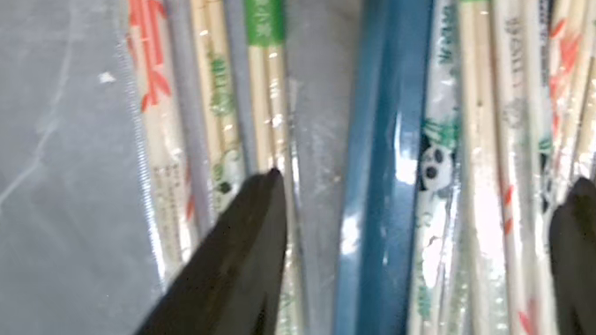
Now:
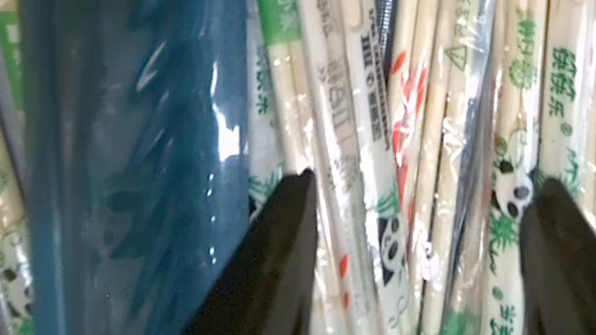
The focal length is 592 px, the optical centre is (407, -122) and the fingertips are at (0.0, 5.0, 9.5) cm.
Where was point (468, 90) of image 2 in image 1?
out of view
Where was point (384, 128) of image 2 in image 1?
[547, 79]
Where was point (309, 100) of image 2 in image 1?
[491, 50]
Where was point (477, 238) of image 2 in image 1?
out of view
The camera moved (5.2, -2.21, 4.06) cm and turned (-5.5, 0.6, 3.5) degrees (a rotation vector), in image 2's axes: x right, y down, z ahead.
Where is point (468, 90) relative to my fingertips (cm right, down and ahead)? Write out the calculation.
Same point in image 1: out of view, so can't triangulate
Estimated depth: about 16.0 cm
Right of the camera: about 1.7 cm
Down from the camera: about 5.4 cm
From the fingertips = (right, down, depth) - fingertips = (1.7, 5.4, 16.0) - (0.0, 5.0, 9.5) = (1.7, 0.4, 6.5) cm
If I closed now, would that point be between the fingertips? no
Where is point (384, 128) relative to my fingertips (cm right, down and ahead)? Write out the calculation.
Same point in image 1: (547, 79)
Lens distortion: small
With the camera's turn undone = (547, 79) rotated by (5.5, -0.6, -3.5) degrees = (547, 9)
Parallax in x = 547 - 384 = 163 px
Pixels from centre = 547 - 407 = 140 px
Depth = (focal length * move right - pixels from centre * move ahead) / parallax = (592 * 5.2 - 140 * 4.06) / 163 = (3078.4 - 568.4) / 163 = 2510 / 163 = 15.4 cm
Right of the camera: about -0.6 cm
Down from the camera: about 6.1 cm
From the fingertips = (right, down, depth) - fingertips = (-0.6, 6.1, 15.4) - (0.0, 5.0, 9.5) = (-0.6, 1.1, 5.9) cm
If I closed now, would that point be between the fingertips? no
